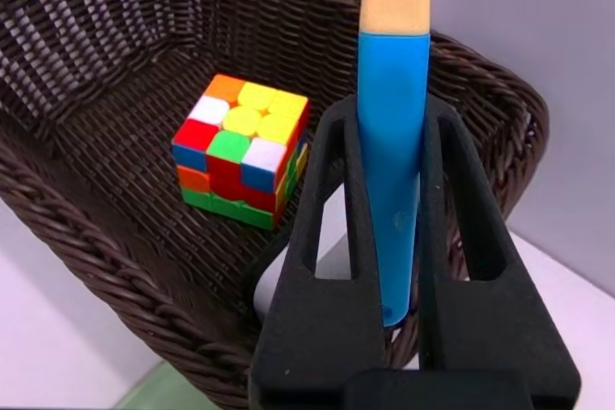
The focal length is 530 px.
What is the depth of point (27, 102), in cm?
33.4
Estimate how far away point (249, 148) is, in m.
0.266
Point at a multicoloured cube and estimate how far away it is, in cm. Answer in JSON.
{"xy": [238, 143], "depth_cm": 26.7}
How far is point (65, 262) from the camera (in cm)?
19.7
